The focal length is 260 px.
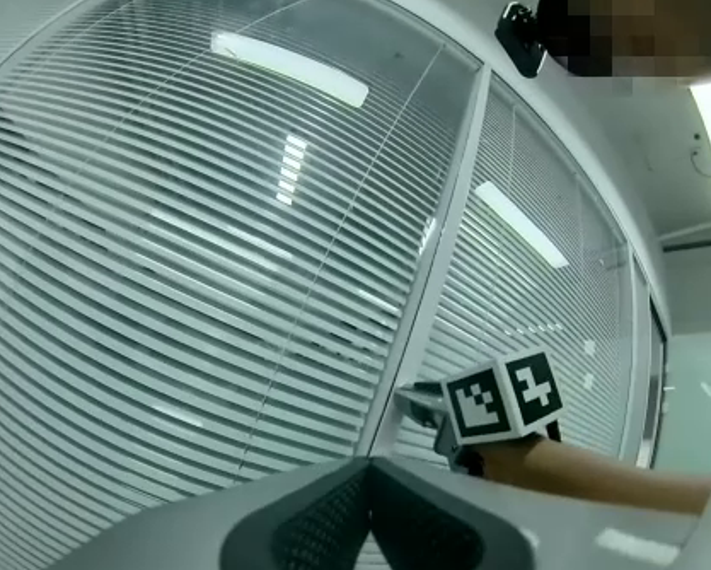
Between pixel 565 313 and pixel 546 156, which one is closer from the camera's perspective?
pixel 565 313

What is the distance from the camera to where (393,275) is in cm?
43.1

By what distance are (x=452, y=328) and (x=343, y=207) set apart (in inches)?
11.18

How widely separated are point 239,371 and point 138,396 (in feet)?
0.45

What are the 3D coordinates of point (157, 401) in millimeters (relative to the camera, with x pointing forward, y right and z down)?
(257, -251, 133)

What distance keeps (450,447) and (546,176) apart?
103.0cm

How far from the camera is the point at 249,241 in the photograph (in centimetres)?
36.2

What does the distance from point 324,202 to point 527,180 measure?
2.296 ft

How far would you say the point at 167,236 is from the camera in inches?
12.70

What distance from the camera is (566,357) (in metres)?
0.58

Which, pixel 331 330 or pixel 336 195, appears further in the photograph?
pixel 336 195

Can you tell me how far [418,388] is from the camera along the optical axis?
336 millimetres

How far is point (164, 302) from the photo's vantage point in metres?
0.30

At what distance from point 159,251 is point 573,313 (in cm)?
100.9

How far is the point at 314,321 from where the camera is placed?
362mm

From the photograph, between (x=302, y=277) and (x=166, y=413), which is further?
(x=302, y=277)

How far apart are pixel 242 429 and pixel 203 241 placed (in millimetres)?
258

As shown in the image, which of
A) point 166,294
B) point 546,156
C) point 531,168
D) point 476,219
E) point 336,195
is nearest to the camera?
point 166,294

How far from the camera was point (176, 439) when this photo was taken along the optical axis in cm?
25.0

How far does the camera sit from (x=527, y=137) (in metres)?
0.84

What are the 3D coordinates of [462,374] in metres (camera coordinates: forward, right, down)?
(0.197, 0.092, 0.074)

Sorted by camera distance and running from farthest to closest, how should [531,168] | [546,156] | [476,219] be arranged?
[546,156]
[531,168]
[476,219]

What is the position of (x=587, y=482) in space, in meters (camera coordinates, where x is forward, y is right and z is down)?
(0.107, 0.167, 0.133)
